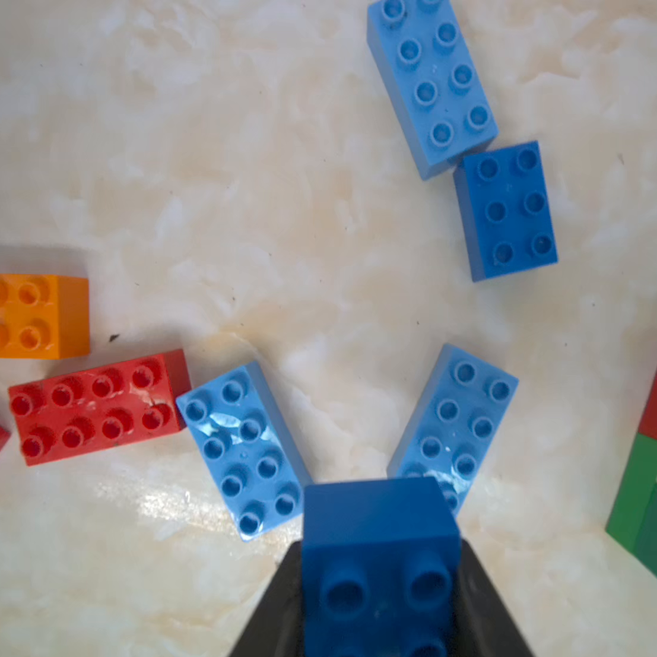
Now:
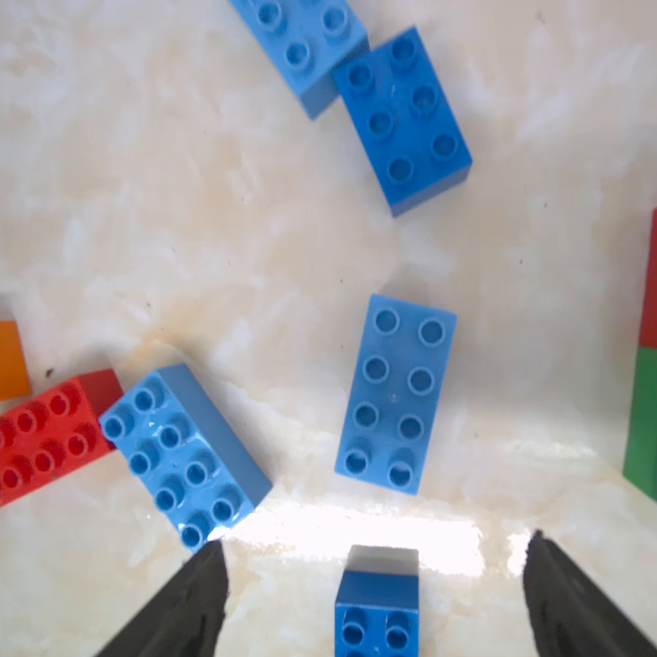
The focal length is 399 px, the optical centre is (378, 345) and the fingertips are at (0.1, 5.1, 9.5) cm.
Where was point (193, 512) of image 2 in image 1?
[250, 502]
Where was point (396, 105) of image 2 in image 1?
[510, 200]
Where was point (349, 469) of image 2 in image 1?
[408, 490]
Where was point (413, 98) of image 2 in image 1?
[526, 200]
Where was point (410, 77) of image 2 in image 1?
[527, 182]
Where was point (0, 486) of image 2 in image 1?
[55, 442]
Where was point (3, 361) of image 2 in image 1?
[73, 318]
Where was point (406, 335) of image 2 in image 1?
[478, 388]
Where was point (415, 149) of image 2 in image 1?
[518, 239]
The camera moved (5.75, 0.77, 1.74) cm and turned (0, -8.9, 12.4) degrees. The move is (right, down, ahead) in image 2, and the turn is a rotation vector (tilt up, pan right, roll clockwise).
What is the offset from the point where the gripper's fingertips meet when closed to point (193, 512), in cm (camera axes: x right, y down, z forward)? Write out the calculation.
Same point in image 1: (250, 502)
Lens distortion: small
Without the rotation = (250, 502) rotated by (0, 8.9, -12.4) degrees = (350, 514)
Parallax in x = 350 - 193 = 157 px
Pixels from centre = 350 - 378 = -28 px
Depth = (focal length * move right - pixels from centre * move ahead) / parallax = (399 * 5.75 - (-28) * 1.74) / 157 = (2294.25 - (-48.72)) / 157 = 2342.97 / 157 = 14.9 cm
Right of the camera ~ -6.9 cm
Down from the camera ~ 5.8 cm
Offset = (right, down, depth) - fingertips = (-6.9, 5.8, 14.9) - (0.1, 5.1, 9.5) = (-7.0, 0.7, 5.4) cm
Between the fingers? no
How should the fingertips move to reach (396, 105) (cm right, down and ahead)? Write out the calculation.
Same point in image 1: (510, 200)
Lens distortion: small
Without the rotation = (510, 200) rotated by (0, 8.9, -12.4) degrees = (545, 158)
Parallax in x = 545 - 396 = 149 px
Pixels from centre = 545 - 378 = 167 px
Depth = (focal length * move right - pixels from centre * move ahead) / parallax = (399 * 5.75 - 167 * 1.74) / 149 = (2294.25 - 290.58) / 149 = 2003.67 / 149 = 13.4 cm
Right of the camera ~ 0.6 cm
Down from the camera ~ -7.5 cm
Offset = (right, down, depth) - fingertips = (0.6, -7.5, 13.4) - (0.1, 5.1, 9.5) = (0.5, -12.6, 3.9) cm
Between the fingers? no
